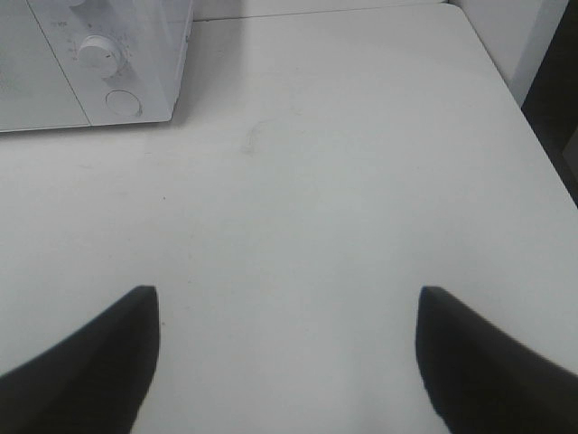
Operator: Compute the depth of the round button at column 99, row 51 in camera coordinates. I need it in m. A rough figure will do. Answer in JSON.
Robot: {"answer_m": 0.43}
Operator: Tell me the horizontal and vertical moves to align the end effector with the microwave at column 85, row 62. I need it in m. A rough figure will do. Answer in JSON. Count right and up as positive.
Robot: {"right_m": -0.19, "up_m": 0.04}
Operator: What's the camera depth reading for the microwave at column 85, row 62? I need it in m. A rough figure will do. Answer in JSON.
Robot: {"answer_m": 0.44}
